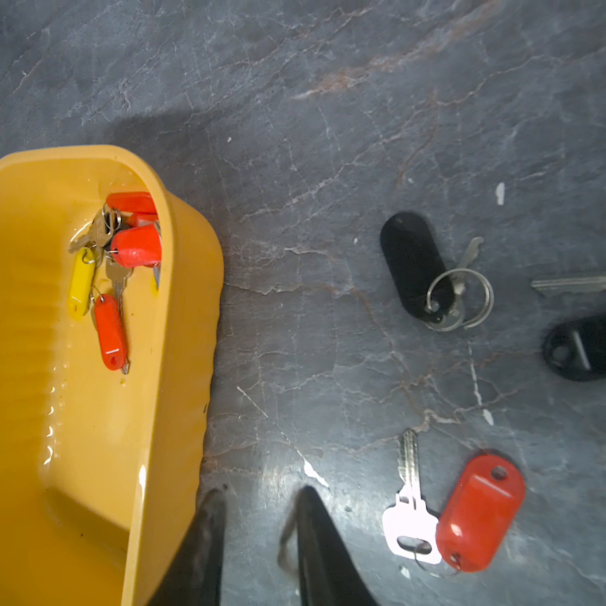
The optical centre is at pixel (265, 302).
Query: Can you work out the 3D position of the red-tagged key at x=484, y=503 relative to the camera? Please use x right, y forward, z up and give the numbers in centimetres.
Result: (9.4, 14.3, -7.9)
